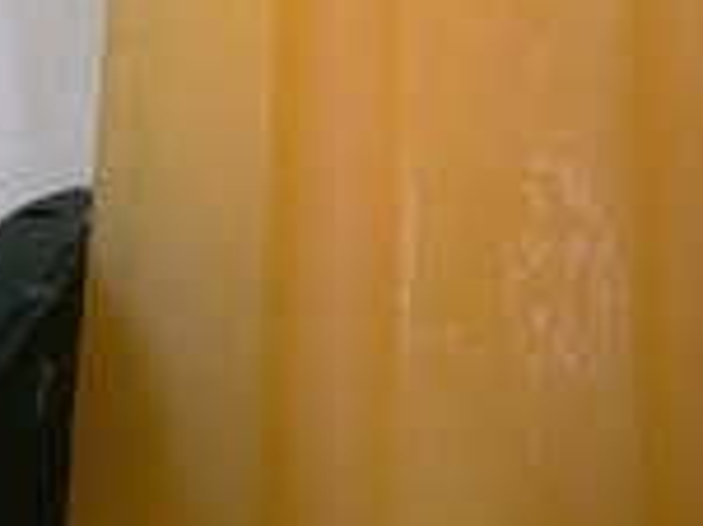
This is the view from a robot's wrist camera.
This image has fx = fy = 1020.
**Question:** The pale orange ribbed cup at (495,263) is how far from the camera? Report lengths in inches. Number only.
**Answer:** 3.0

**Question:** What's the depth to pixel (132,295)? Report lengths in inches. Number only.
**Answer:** 3.1

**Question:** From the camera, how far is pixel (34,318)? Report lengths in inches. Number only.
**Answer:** 2.8

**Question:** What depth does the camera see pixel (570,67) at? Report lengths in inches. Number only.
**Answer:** 3.0

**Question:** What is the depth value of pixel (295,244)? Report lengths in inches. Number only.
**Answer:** 3.0

